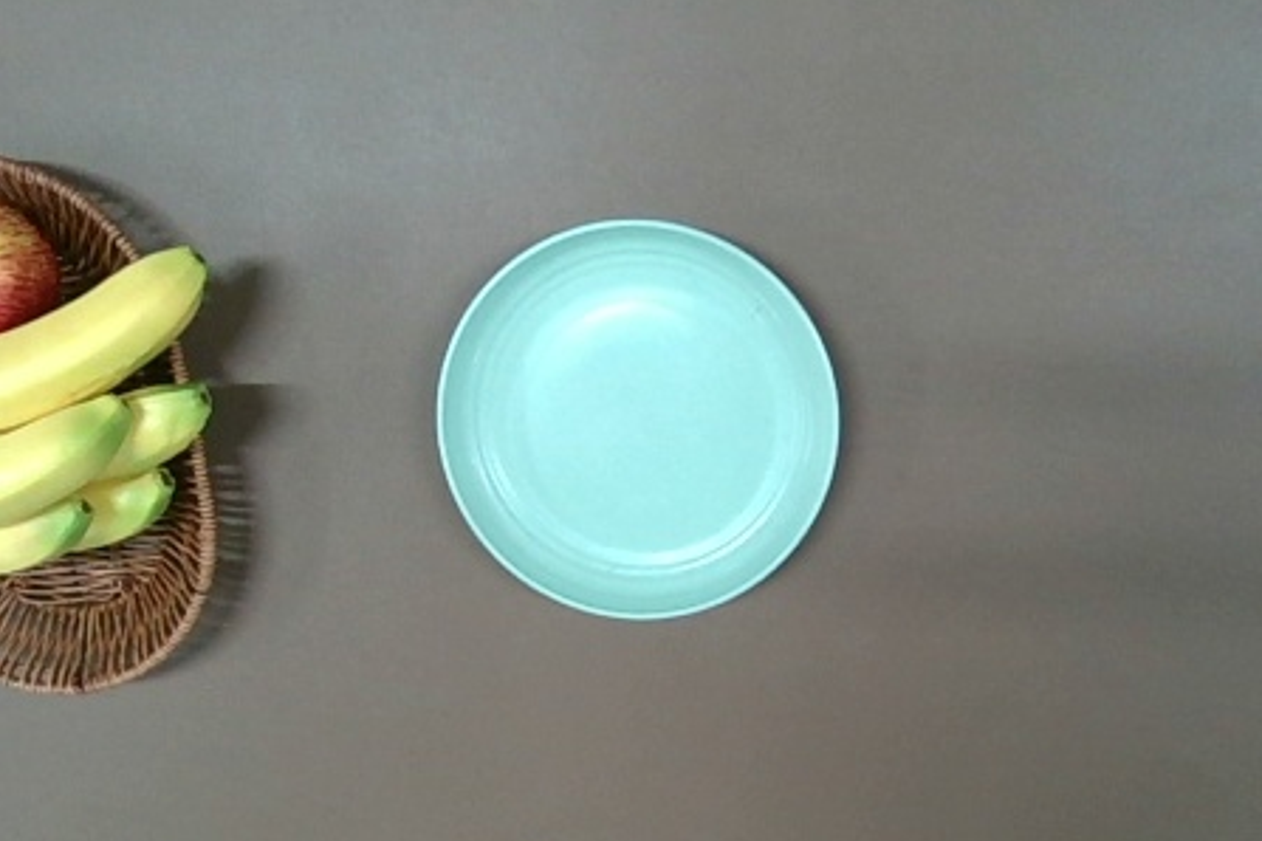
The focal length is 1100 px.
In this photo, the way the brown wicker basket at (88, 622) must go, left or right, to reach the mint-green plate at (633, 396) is right.
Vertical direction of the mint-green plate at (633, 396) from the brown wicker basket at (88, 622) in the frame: up
